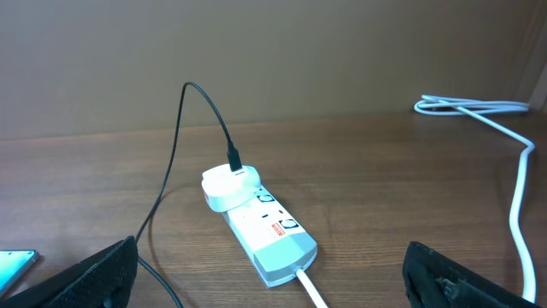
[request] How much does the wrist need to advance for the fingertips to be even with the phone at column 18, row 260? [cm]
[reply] 16.1 cm
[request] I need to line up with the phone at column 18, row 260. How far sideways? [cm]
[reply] 28.9 cm left
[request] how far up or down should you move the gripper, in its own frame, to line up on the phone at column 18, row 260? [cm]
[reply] 17.0 cm down
